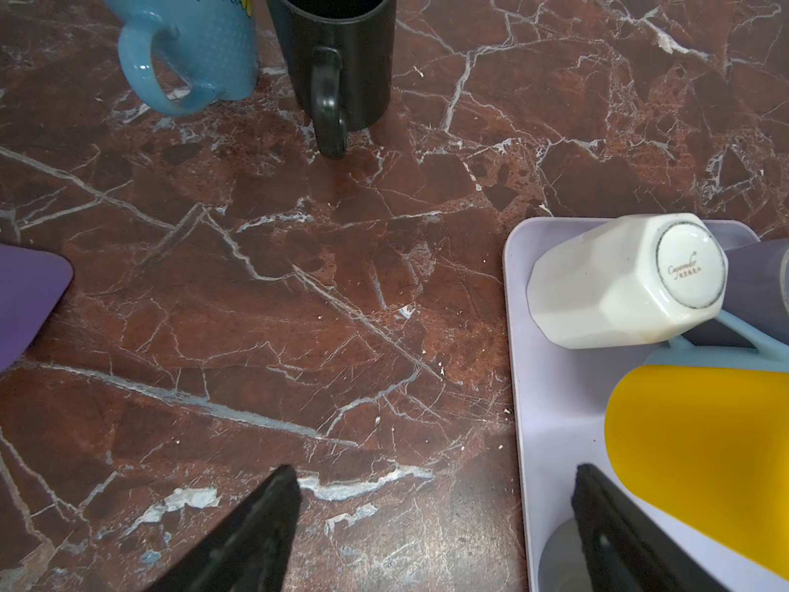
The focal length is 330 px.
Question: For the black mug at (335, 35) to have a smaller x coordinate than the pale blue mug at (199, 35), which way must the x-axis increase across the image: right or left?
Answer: Left

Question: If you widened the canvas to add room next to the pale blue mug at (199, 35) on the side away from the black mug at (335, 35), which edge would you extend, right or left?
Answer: Left

